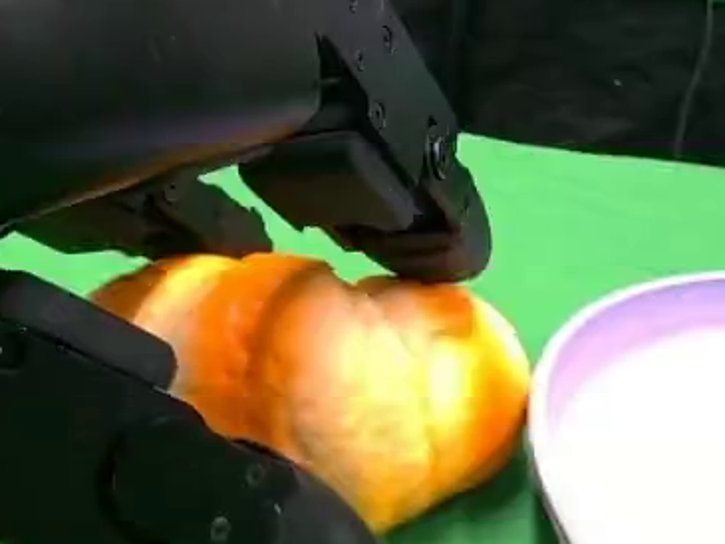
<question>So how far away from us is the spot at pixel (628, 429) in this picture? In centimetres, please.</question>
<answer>19.3 cm</answer>
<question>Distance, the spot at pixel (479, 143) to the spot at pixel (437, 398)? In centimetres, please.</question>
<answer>32.8 cm</answer>
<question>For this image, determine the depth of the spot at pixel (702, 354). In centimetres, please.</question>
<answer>22.1 cm</answer>
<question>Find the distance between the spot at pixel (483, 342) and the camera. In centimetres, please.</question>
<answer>16.0 cm</answer>
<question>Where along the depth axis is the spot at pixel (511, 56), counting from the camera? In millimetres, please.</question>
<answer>783 mm</answer>
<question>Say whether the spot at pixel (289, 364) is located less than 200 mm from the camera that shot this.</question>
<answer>Yes</answer>
